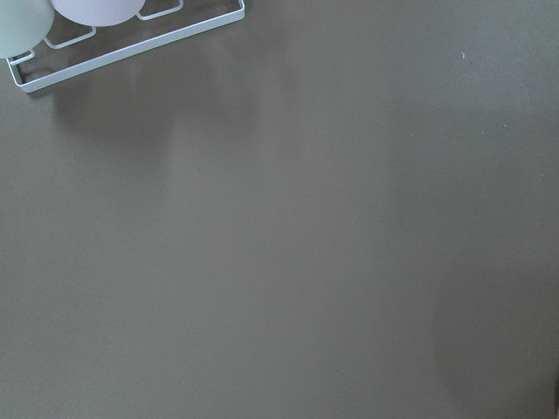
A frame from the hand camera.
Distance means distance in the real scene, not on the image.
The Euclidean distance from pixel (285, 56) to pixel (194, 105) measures 10.4 centimetres.
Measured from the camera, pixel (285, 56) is 40.9 centimetres away.
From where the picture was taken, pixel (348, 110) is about 40.6 centimetres away.
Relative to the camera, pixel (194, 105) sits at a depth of 39.6 centimetres.
